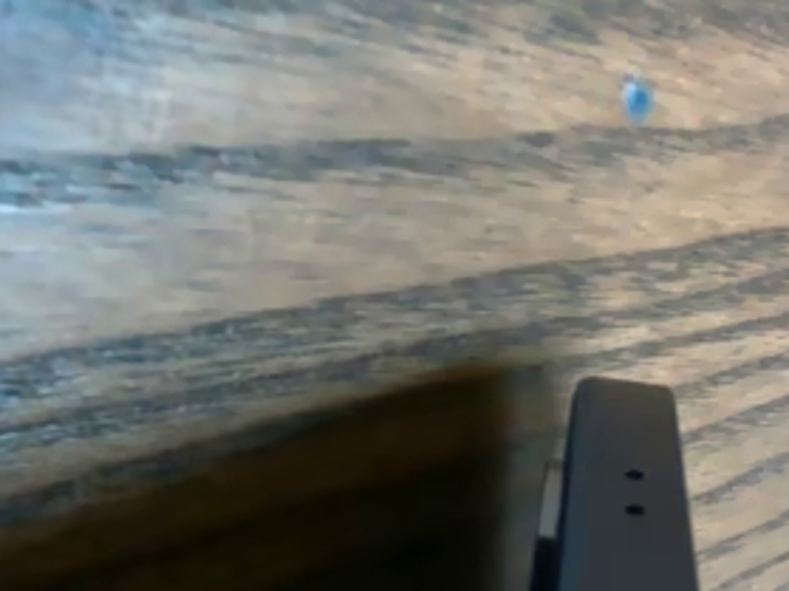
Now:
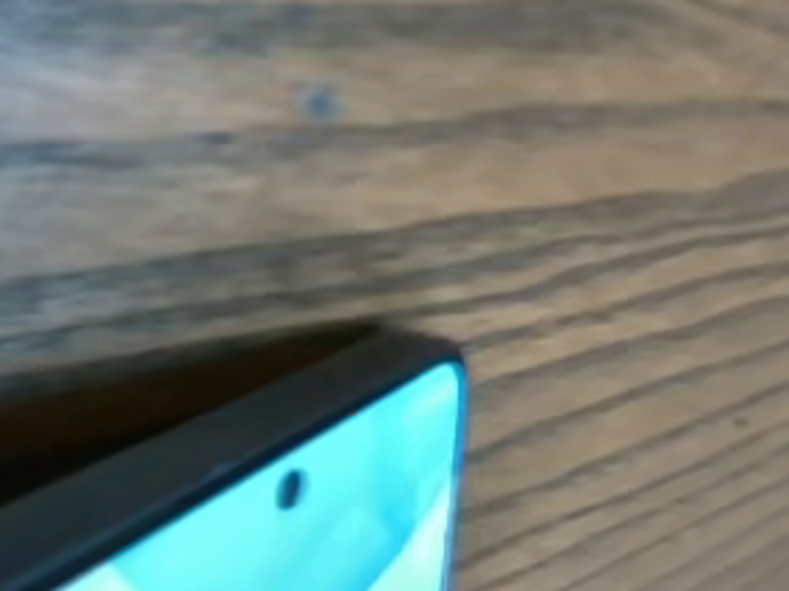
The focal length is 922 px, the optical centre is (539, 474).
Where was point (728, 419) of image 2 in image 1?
out of view
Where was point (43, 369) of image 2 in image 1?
[341, 402]
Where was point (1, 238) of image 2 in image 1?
[320, 252]
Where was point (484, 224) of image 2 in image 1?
[761, 242]
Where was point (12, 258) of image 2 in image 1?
[328, 275]
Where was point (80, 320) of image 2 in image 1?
[382, 347]
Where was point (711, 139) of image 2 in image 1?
out of view
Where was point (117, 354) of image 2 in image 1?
[411, 386]
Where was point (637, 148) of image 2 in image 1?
out of view
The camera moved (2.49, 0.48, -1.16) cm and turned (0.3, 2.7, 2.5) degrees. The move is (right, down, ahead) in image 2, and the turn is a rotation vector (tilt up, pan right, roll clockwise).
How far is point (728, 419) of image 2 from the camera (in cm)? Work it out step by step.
Same point in image 1: out of view, so can't triangulate
Depth by eye ≈ 17.8 cm
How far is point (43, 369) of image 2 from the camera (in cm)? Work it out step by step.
Same point in image 1: (341, 402)
Lens distortion: small
Without the rotation = (341, 402) rotated by (-0.3, -2.7, -2.5) degrees = (292, 416)
Parallax in x = 292 - 43 = 249 px
Pixels from centre = 292 - 539 = -247 px
Depth = (focal length × move right - pixels from centre × move ahead) / parallax = (922 × 2.49 - (-247) × (-1.16)) / 249 = (2295.78 - 286.52) / 249 = 2009.26 / 249 = 8.1 cm
